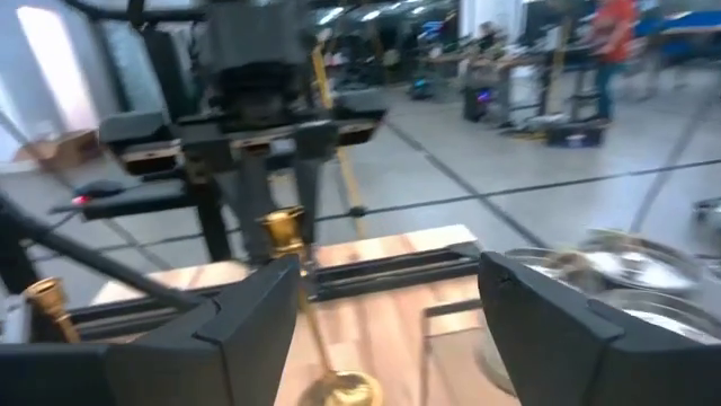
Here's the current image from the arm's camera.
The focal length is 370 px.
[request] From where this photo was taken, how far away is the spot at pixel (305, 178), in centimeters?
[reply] About 25.5 cm from the camera.
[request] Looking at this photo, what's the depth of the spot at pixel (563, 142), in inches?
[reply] 159.5 in or so.
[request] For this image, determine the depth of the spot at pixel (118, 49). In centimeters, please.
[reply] 410.3 cm or so.
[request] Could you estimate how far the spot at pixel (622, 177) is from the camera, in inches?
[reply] 122.0 in or so.
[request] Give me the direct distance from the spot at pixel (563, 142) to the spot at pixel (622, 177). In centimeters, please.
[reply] Roughly 105.8 cm.
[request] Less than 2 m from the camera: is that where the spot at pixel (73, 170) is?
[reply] no
